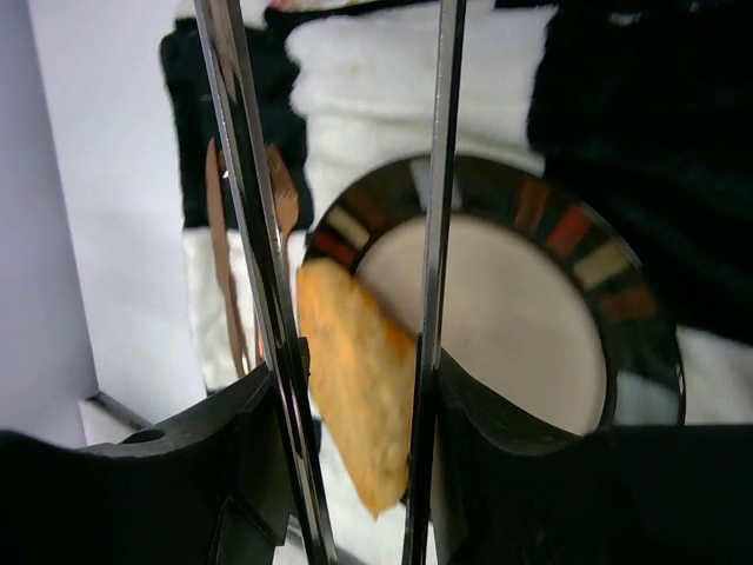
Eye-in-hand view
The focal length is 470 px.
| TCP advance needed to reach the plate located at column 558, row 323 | 0.048 metres |
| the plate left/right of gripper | right |
